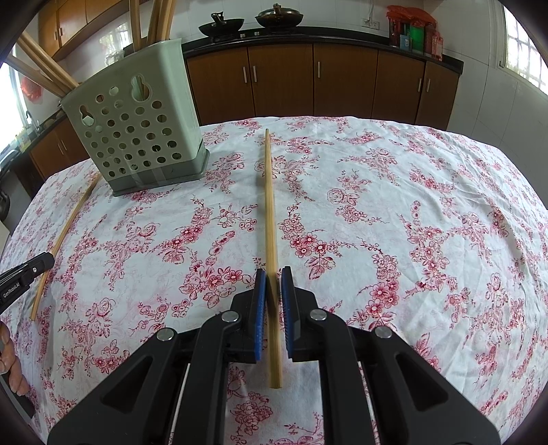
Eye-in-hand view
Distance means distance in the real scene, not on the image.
**Question:** How much distance lies between pixel column 440, row 199 and pixel column 161, row 75, point to point?
**Answer:** They're about 27.9 cm apart.

**Question:** Farther one, pixel column 387, row 251 or pixel column 440, row 199?
**Answer:** Pixel column 440, row 199, it's more distant.

**Question:** Where along the depth axis is pixel column 161, row 75, counting from the camera?
**Answer:** Around 11.8 cm.

**Question:** Less than 30 cm between the lens and pixel column 371, row 246?
**Answer:** Yes.

**Question:** Which is closer: pixel column 375, row 312, pixel column 176, row 229?
**Answer:** Pixel column 375, row 312 is closest.

**Question:** Give the depth of pixel column 329, row 278 relative to the camera.
**Answer:** Roughly 12.8 cm from the viewpoint.

